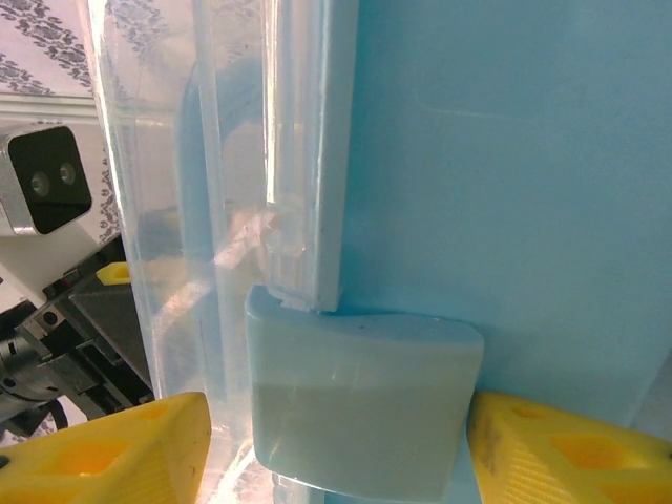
To center the latch on the tool axis, the gripper moves 0.5 cm to the right and 1.2 cm up.
